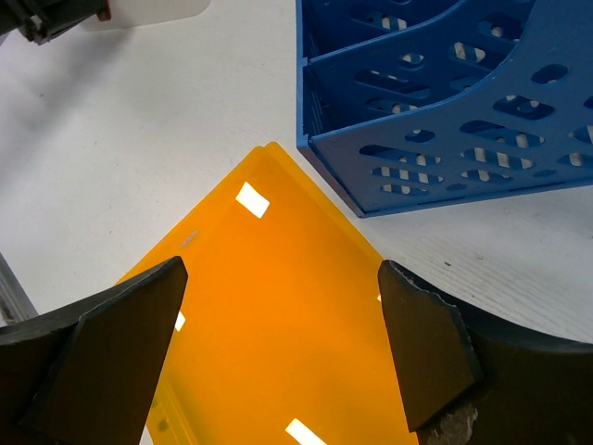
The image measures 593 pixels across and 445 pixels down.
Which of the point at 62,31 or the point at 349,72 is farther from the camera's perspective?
the point at 62,31

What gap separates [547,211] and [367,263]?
0.129 meters

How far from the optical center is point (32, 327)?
0.077 metres

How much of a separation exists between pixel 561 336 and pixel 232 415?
244mm

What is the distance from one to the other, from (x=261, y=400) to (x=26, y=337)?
248 millimetres

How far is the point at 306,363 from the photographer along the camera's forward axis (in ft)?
0.925

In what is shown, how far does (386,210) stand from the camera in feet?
0.935

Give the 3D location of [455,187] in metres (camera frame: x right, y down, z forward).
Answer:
(0.109, -0.028, 0.249)

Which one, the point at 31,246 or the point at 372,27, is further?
the point at 31,246

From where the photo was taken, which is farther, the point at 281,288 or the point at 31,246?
the point at 31,246

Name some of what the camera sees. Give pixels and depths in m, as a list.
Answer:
- orange folder (269,362): 0.294 m

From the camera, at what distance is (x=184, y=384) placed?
316 mm

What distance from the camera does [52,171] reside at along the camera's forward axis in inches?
19.98

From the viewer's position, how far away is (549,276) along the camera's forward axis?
23.5cm

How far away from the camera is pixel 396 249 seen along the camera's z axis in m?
0.281

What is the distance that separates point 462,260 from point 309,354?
0.135m

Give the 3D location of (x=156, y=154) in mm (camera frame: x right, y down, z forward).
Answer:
(-166, -87, 427)

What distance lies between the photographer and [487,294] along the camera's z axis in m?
0.246
